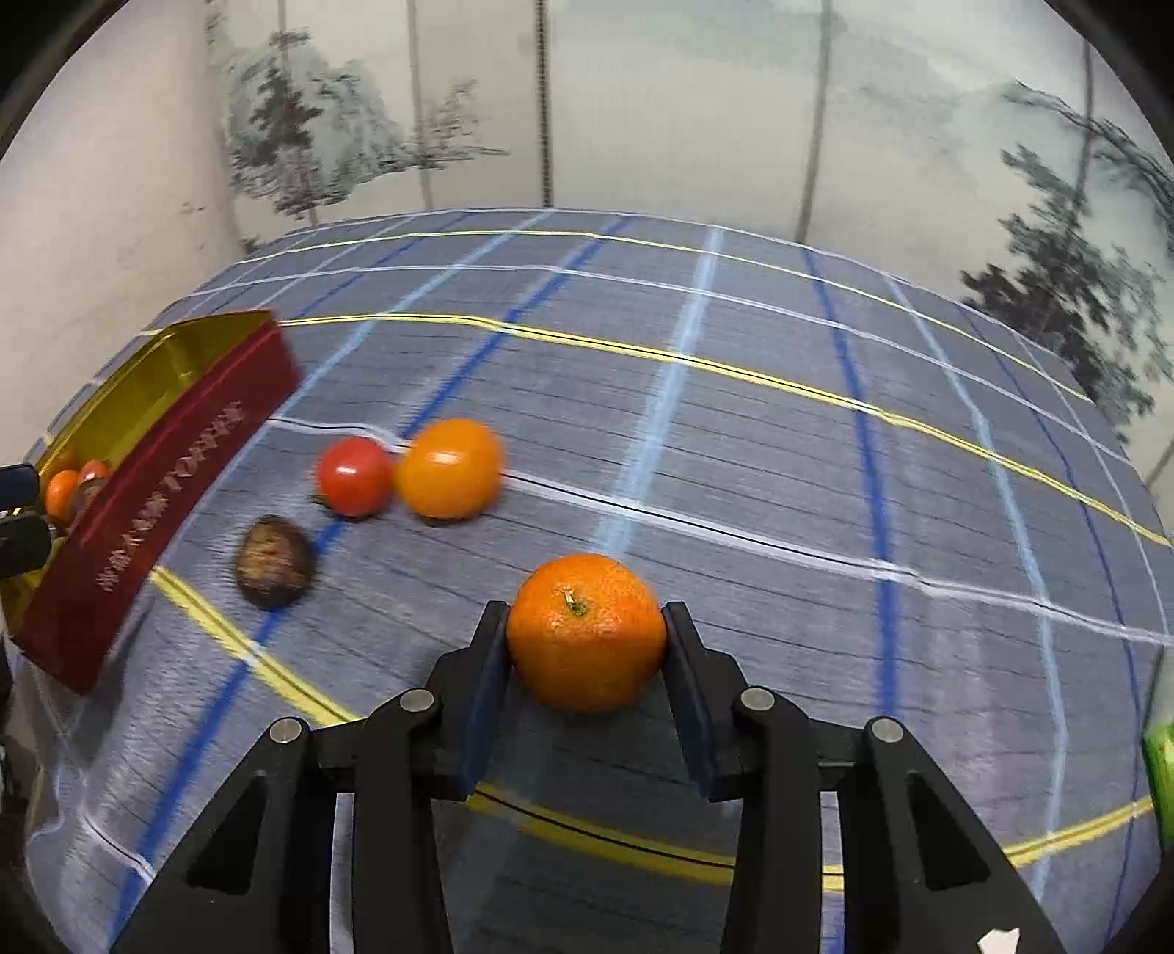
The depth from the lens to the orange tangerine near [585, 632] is 3.7 inches.
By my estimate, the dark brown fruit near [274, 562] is 4.9 inches from the camera.
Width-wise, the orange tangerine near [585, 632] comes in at 1.4 inches.
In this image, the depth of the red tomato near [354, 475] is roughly 5.7 inches.
